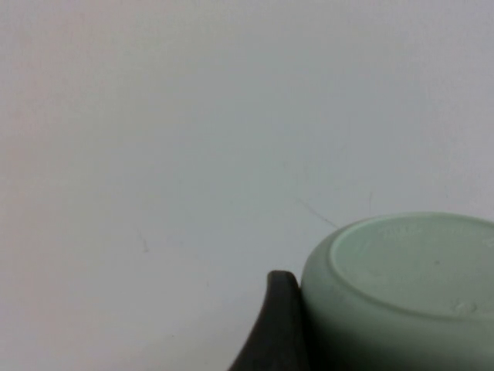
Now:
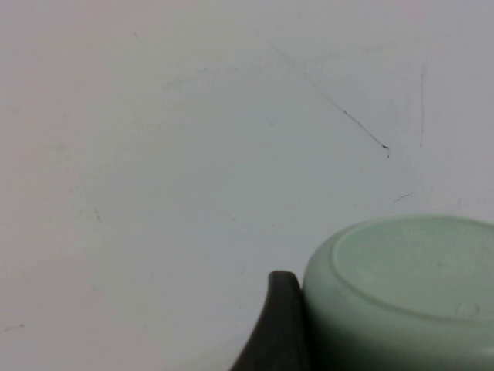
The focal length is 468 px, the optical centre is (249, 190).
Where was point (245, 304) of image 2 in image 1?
hidden
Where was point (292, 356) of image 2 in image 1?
on the gripper
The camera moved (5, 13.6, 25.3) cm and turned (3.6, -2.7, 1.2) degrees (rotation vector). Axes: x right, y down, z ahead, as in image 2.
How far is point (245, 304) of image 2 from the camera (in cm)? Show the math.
Match in image 1: hidden, so can't triangulate
Depth by eye ≈ 33.4 cm
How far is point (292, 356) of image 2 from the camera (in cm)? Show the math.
Match in image 1: it moves with the camera, so can't triangulate
Depth by eye ≈ 7.8 cm
